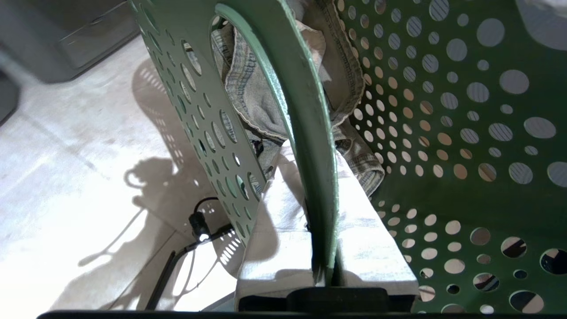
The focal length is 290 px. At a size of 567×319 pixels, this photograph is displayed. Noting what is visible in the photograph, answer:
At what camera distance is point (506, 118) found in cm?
19.6

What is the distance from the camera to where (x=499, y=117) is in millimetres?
198

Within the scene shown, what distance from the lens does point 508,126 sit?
0.20m

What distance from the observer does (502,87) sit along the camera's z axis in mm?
192
